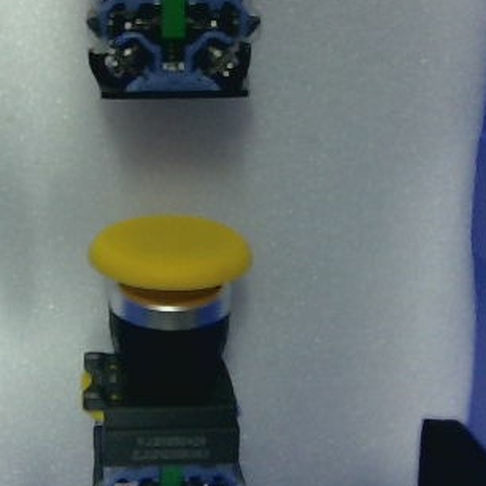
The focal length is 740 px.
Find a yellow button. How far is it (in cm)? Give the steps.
Location: (162, 253)
Endpoints: (89, 252), (250, 252)
Span in pixels = 250 - 89 = 161 px
True span ≈ 4.0 cm
Depth = focal length * true span / span in pixels = 740 * 4.0 / 161 = 18.4 cm
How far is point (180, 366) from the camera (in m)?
0.171
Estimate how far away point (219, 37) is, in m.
0.156
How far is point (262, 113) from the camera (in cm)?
18.9
